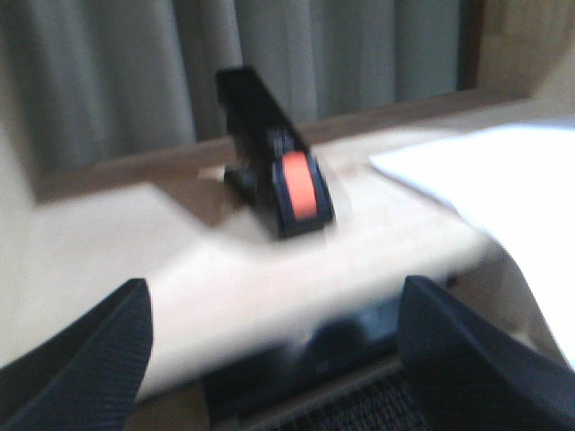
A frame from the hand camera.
With respect to the fingers, the paper seen at (x=485, y=180) is located on the right.
Relative to the camera, the stapler seen at (x=280, y=171) sits at a depth of 26.6 cm.
The TCP must translate sideways to align with the stapler seen at (x=280, y=171), by 0.5 cm to the right.
